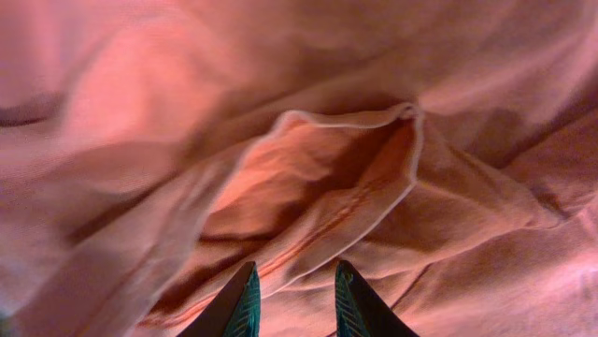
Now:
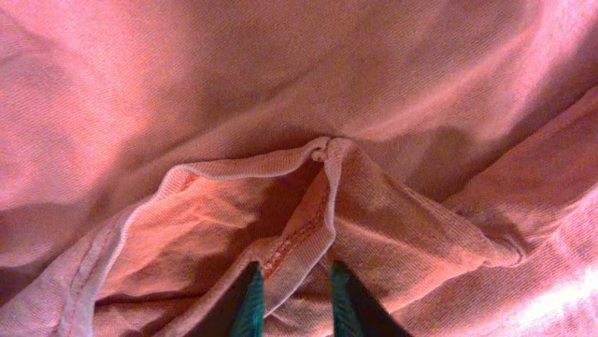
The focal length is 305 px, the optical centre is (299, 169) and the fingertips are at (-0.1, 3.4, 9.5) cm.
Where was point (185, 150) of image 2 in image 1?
[282, 104]
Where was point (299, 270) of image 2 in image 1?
[376, 213]
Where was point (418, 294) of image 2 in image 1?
[472, 243]
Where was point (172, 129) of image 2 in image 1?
[271, 86]
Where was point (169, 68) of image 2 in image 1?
[276, 34]
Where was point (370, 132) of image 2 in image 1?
[438, 106]
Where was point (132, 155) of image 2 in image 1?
[230, 106]
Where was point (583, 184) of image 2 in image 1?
out of view
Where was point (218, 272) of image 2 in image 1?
[290, 218]
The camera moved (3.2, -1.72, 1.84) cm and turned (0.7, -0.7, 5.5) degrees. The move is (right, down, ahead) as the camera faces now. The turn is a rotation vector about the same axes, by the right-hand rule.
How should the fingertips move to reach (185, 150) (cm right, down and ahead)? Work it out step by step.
Same point in image 1: (282, 104)
Lens distortion: small
Without the rotation = (282, 104) rotated by (-0.7, 0.7, -5.5) degrees = (280, 110)
Parallax in x = 280 - 185 = 95 px
Pixels from centre = 280 - 299 = -19 px
Depth = (focal length * move right - pixels from centre * move ahead) / parallax = (305 * 3.2 - (-19) * 1.84) / 95 = (976 - (-34.96)) / 95 = 1010.96 / 95 = 10.6 cm
Right of the camera = (x - centre x) * depth / focal length = (185 - 299) * 10.6 / 305 = -4.0 cm
Down from the camera = (y - centre y) * depth / focal length = (150 - 169) * 10.6 / 305 = -0.7 cm
From the fingertips = (right, down, depth) - fingertips = (-4.0, -0.7, 10.6) - (-0.1, 3.4, 9.5) = (-3.9, -4.1, 1.1) cm
Is that point where the fingertips would close? no
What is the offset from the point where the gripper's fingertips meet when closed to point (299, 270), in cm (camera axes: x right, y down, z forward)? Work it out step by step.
Same point in image 1: (376, 213)
Lens distortion: small
Without the rotation = (376, 213) rotated by (-0.7, 0.7, -5.5) degrees = (384, 209)
Parallax in x = 384 - 299 = 85 px
Pixels from centre = 384 - 299 = 85 px
Depth = (focal length * move right - pixels from centre * move ahead) / parallax = (305 * 3.2 - 85 * 1.84) / 85 = (976 - 156.4) / 85 = 819.6 / 85 = 9.6 cm
Right of the camera = (x - centre x) * depth / focal length = (299 - 299) * 9.6 / 305 = 0.0 cm
Down from the camera = (y - centre y) * depth / focal length = (270 - 169) * 9.6 / 305 = 3.2 cm
From the fingertips = (right, down, depth) - fingertips = (0.0, 3.2, 9.6) - (-0.1, 3.4, 9.5) = (0.1, -0.2, 0.1) cm
Is that point where the fingertips would close? yes
